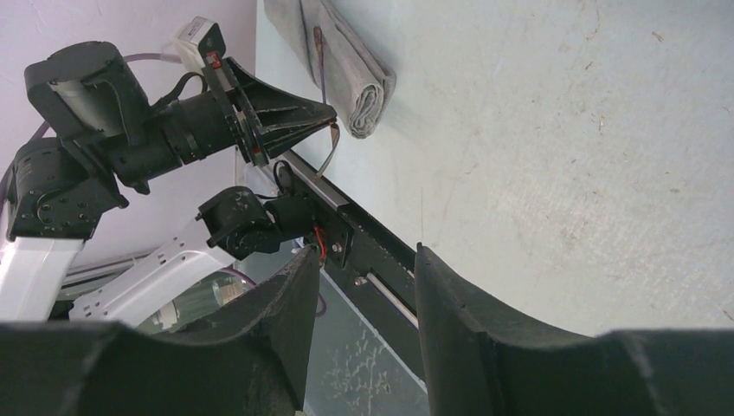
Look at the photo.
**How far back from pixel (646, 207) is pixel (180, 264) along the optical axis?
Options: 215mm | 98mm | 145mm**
215mm

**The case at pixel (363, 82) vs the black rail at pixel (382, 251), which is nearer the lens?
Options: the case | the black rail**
the case

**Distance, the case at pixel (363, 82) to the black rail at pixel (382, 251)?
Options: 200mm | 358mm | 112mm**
200mm

